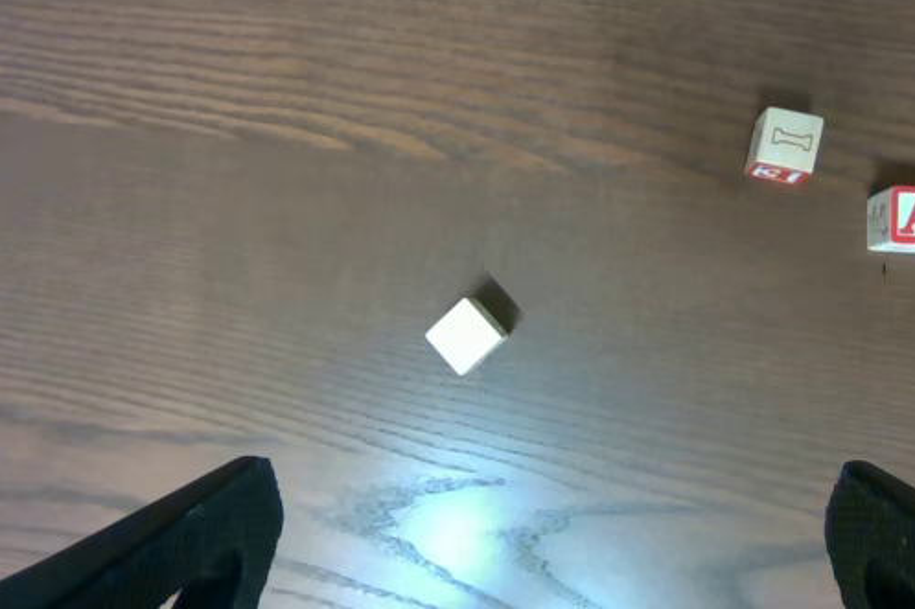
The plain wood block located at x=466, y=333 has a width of 33 mm.
